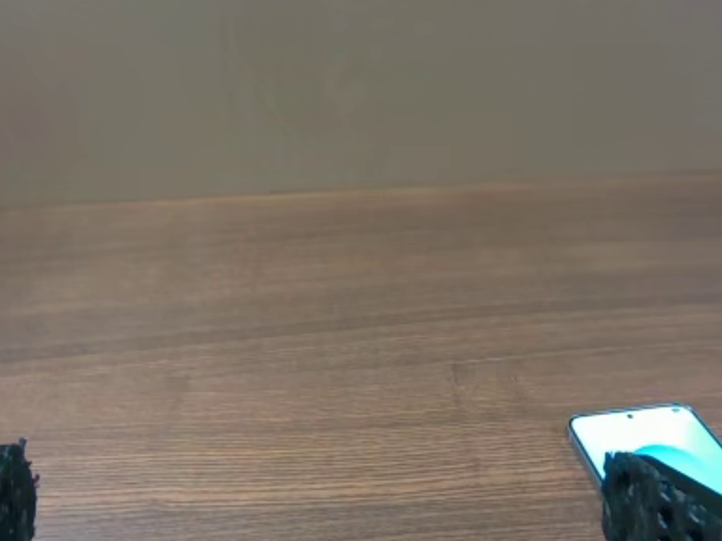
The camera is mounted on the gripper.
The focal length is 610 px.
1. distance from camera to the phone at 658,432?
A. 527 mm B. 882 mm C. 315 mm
C. 315 mm
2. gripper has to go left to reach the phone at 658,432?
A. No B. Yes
A. No
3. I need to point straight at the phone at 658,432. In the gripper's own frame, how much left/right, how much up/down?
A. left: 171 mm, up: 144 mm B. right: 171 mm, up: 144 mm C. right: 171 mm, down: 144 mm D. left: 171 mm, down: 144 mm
C. right: 171 mm, down: 144 mm
